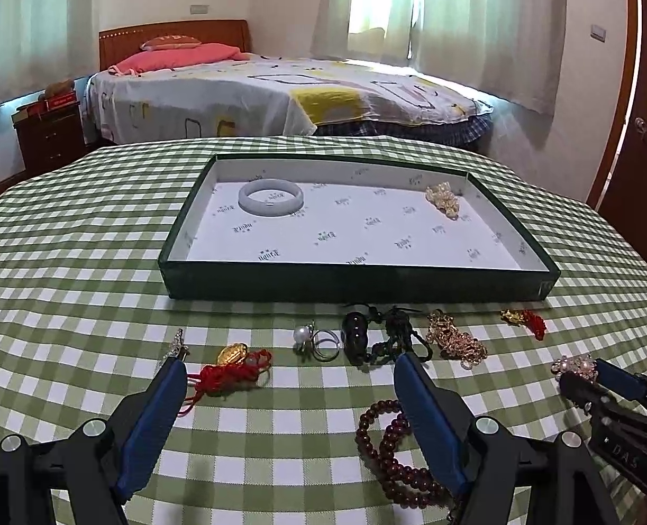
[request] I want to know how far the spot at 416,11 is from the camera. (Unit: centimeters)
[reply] 145.9 cm
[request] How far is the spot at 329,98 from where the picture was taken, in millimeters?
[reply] 673 mm
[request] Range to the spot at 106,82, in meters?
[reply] 1.351 m
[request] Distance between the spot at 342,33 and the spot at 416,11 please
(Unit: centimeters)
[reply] 54.1 cm
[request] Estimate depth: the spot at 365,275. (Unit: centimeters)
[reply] 21.4 cm
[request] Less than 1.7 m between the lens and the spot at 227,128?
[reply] yes
